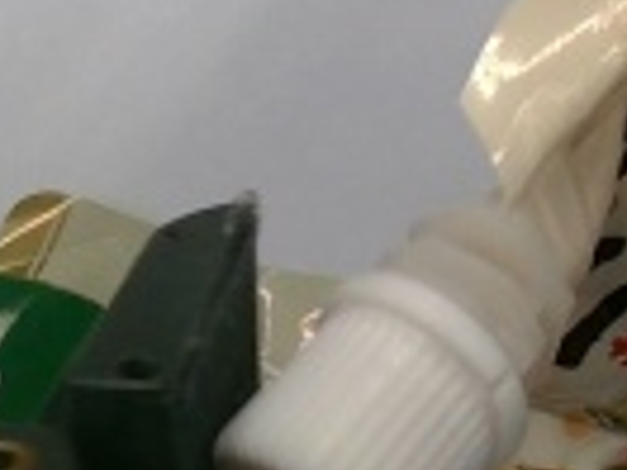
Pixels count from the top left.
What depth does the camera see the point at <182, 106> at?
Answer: 29.7cm.
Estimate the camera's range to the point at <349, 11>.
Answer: Close to 31.2cm.
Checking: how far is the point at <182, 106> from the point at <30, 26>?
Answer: They're about 5.7cm apart.
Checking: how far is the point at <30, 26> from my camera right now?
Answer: It's 31.4cm away.
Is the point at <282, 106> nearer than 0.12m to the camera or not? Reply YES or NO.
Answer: NO
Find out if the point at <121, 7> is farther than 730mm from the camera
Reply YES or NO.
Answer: NO
